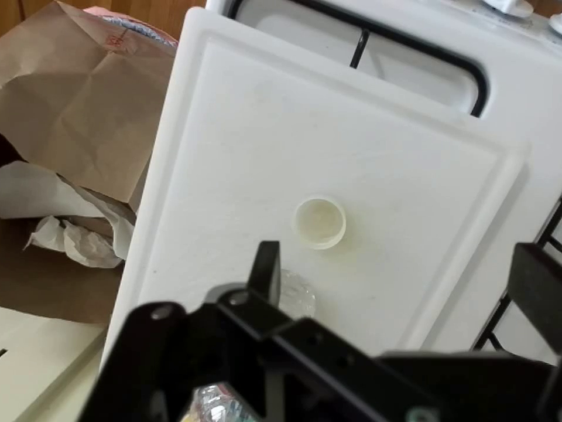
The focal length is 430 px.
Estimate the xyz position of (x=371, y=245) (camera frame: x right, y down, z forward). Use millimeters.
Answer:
(79, 30, 367)

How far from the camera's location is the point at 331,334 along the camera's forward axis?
9.2 cm

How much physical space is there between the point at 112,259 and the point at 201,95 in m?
0.43

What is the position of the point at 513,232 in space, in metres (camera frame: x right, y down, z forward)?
(0.212, 0.020, 0.377)

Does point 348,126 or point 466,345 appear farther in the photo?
point 466,345

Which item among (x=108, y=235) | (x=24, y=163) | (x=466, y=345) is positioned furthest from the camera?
(x=108, y=235)

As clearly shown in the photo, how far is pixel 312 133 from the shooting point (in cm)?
34.4

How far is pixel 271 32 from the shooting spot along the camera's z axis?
0.34 metres

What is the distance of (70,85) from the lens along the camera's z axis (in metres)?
0.52

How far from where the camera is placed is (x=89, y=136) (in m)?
0.52

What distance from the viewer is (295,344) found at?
89mm

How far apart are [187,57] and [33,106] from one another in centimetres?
25.9

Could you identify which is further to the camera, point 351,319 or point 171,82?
point 351,319

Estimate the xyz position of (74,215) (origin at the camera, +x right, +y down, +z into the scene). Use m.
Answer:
(-0.298, 0.006, 0.648)

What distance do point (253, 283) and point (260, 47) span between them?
0.814 ft

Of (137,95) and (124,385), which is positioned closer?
(124,385)

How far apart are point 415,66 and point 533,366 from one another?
0.969 feet

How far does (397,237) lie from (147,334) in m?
0.29

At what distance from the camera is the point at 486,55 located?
1.071 feet

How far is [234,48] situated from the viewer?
1.092ft

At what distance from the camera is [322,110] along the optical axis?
0.34 meters

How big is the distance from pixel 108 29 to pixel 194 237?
0.34 meters

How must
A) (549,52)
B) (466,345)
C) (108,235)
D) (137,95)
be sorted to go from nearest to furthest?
1. (549,52)
2. (466,345)
3. (137,95)
4. (108,235)
